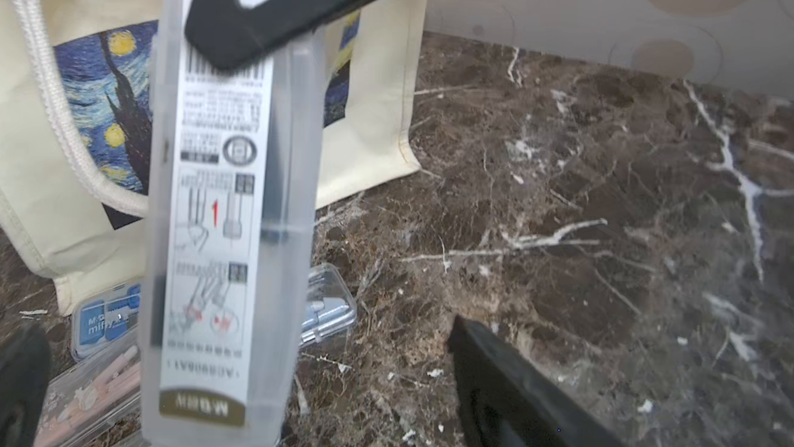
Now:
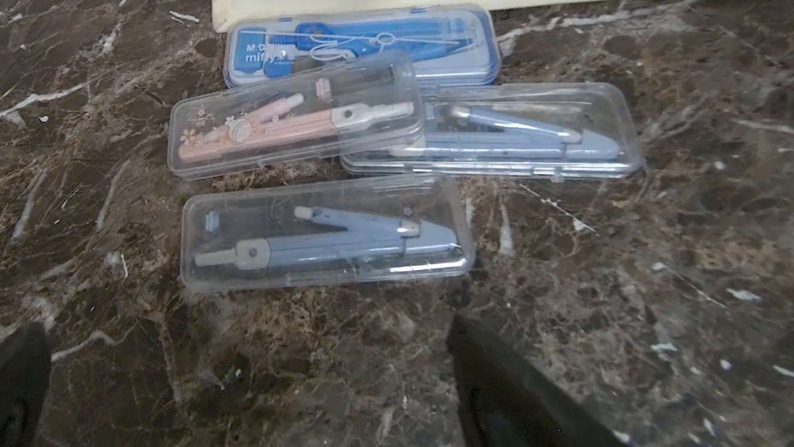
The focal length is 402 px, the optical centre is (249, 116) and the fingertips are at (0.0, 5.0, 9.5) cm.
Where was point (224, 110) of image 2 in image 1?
[73, 385]
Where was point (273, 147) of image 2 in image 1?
[118, 400]
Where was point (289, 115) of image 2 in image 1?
[126, 367]
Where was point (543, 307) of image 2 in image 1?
[336, 444]
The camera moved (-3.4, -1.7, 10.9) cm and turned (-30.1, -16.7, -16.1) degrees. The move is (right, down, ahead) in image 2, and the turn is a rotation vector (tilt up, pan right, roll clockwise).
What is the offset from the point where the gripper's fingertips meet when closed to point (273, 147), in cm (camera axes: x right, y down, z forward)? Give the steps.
Same point in image 1: (118, 400)
Lens distortion: small, but non-square pixels can throw off triangulation
Depth: about 21.1 cm
Right of the camera = (x - centre x) * depth / focal length = (273 - 249) * 21.1 / 402 = 1.3 cm
Down from the camera = (y - centre y) * depth / focal length = (147 - 116) * 21.1 / 402 = 1.6 cm
From the fingertips = (right, down, depth) - fingertips = (1.3, 1.6, 21.1) - (0.0, 5.0, 9.5) = (1.3, -3.4, 11.6) cm
Between the fingers? no
